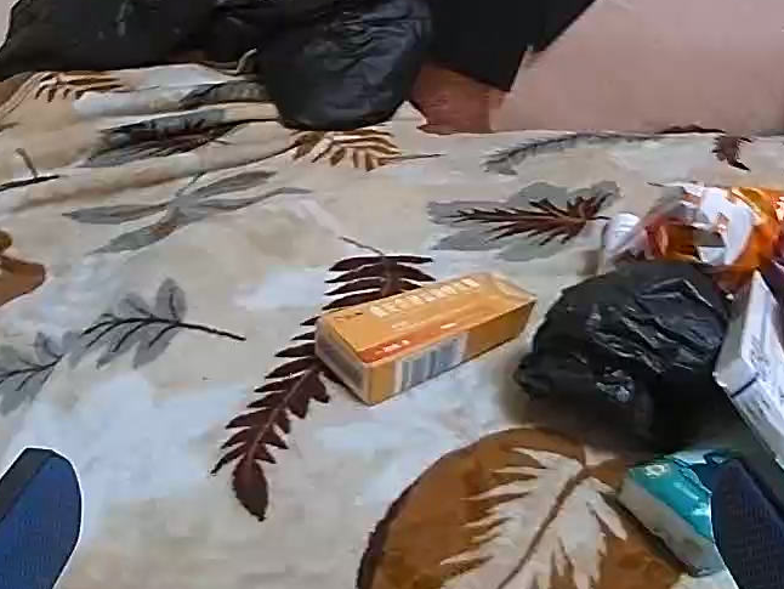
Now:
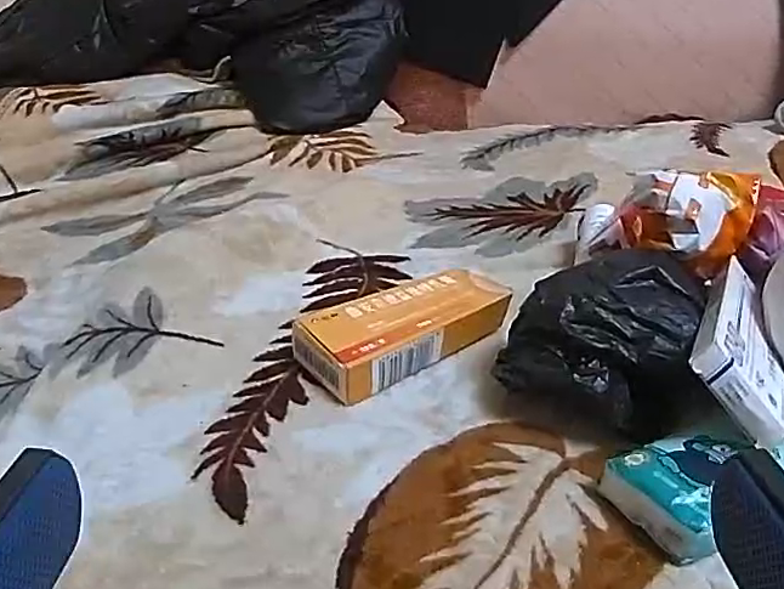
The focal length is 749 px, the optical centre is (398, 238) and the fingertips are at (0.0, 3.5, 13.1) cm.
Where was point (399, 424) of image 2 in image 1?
[421, 425]
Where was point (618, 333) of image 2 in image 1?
[643, 343]
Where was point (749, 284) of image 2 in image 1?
[771, 300]
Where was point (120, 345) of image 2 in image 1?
[141, 336]
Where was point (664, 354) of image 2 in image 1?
[688, 366]
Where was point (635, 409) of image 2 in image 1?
[656, 419]
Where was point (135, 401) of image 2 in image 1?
[154, 393]
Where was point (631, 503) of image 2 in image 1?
[651, 513]
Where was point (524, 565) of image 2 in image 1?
[544, 571]
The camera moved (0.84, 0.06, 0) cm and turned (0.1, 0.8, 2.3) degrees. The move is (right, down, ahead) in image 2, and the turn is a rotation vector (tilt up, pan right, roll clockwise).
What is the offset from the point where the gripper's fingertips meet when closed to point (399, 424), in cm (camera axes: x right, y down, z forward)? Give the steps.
Same point in image 1: (421, 425)
Lens distortion: small
Corrected for the turn = (421, 425) rotated by (-0.1, -0.8, -2.3) degrees = (418, 425)
Shift in x = 418 - 399 = 19 px
Pixels from centre = 418 - 398 = 20 px
Depth = (focal length × move right - pixels from centre × move ahead) / shift = (749 × 0.84 - 20 × 0) / 19 = (629.16 - 0) / 19 = 629.16 / 19 = 33.1 cm
Right of the camera ≈ 0.1 cm
Down from the camera ≈ 8.4 cm
From the fingertips = (right, down, depth) - fingertips = (0.1, 8.4, 33.1) - (0.0, 3.5, 13.1) = (0.1, 4.9, 20.0) cm
Would the fingertips close on that exact spot? no
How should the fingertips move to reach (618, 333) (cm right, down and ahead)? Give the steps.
Same point in image 1: (643, 343)
Lens distortion: too large to triangulate
Estimated depth ≈ 30.4 cm
Right of the camera ≈ 9.2 cm
Down from the camera ≈ 4.0 cm
From the fingertips = (right, down, depth) - fingertips = (9.2, 4.0, 30.4) - (0.0, 3.5, 13.1) = (9.2, 0.5, 17.3) cm
Would the fingertips close on that exact spot? no
